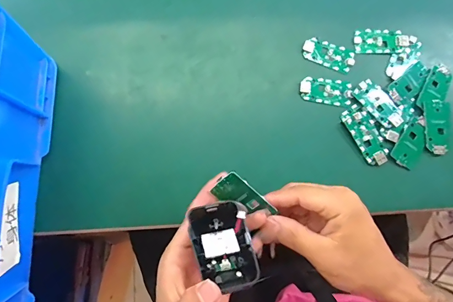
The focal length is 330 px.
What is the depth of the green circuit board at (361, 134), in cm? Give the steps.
Endpoints: (348, 107), (384, 163)
Physical size: about 7.8 cm
Size in pixels = sqrt((384 - 348)^2 + (163 - 107)^2) = 67 px
Distance from the camera = focal length * physical size / size in pixels = 330 * 7.8 / 67 = 38.4 cm
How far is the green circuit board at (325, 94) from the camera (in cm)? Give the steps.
Endpoints: (299, 89), (352, 97)
Physical size: about 6.5 cm
Size in pixels = sqrt((352 - 299)^2 + (97 - 89)^2) = 54 px
Distance from the camera = focal length * physical size / size in pixels = 330 * 6.5 / 54 = 39.7 cm
